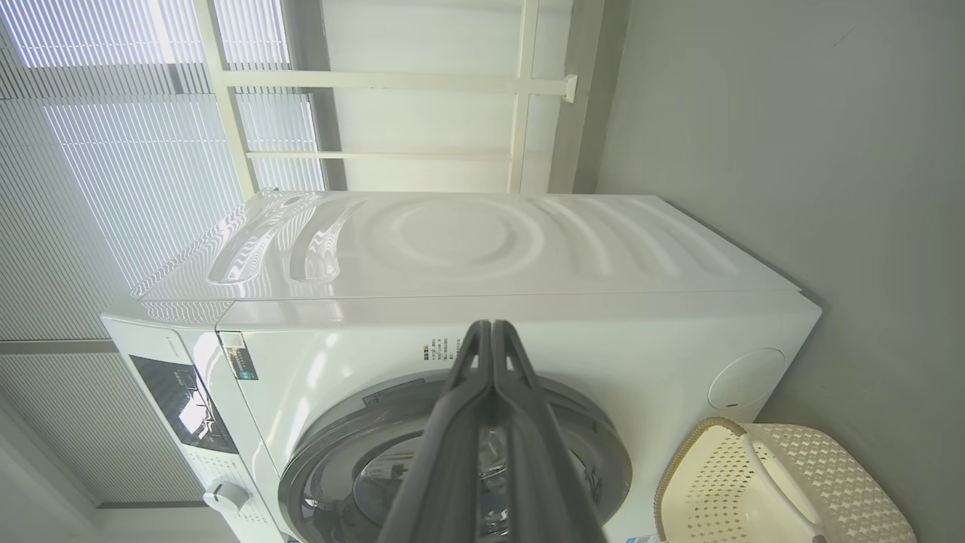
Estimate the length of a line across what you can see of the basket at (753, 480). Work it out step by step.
Actual size ≈ 26.7 cm
Opposite edges: (661, 480), (873, 480)
Size in pixels = 873 - 661 = 212 px
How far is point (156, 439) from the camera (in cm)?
197.1
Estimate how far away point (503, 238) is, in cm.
58.7
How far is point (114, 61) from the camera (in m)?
1.148
